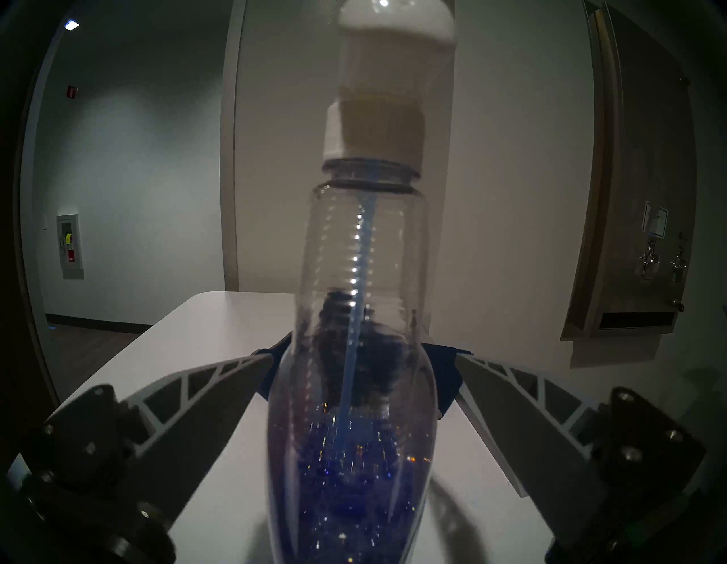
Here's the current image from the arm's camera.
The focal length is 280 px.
Find the real distance, not the image one, between pixel <181, 101> and pixel <292, 65>. In centimeters, please. Answer in JSON.
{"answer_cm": 201.2}

Let me know the depth of pixel <292, 65>. In centimeters, please. Answer in JSON.
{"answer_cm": 58.7}

How far are pixel <598, 138> and pixel <135, 299> from each other, in centimeters? Answer in JSON.
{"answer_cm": 323.2}

How far away does pixel <181, 101> sit from the point where this was shot, in centimeters? Answer in JSON.
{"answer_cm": 186.1}

camera to pixel <501, 492> distance pls
In centimeters, please. Answer in JSON.
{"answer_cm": 19.4}

In this picture, how far from the camera is pixel <241, 534>, in centimeters? Answer in JSON.
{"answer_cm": 15.6}

What depth does the camera see pixel <135, 299> at, in centimeters? Answer in JSON.
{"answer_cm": 233.2}

